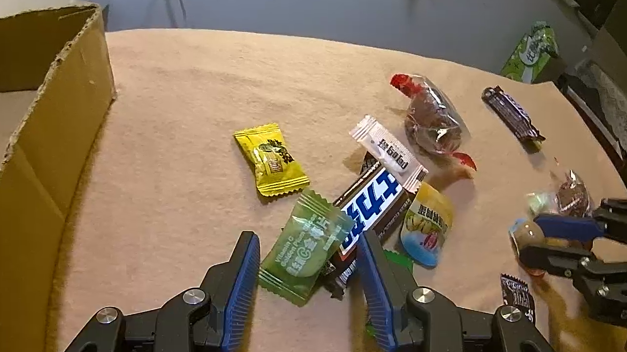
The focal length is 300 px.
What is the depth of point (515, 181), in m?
0.202
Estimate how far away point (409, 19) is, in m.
0.651
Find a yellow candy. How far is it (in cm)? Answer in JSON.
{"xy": [270, 161], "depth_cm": 15.0}
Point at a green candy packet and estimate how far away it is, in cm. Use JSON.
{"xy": [304, 252], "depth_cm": 11.5}
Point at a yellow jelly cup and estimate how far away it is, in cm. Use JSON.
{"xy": [426, 223], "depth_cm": 13.9}
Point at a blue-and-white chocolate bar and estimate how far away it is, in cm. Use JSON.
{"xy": [370, 208], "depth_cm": 13.4}
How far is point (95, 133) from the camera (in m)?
0.137
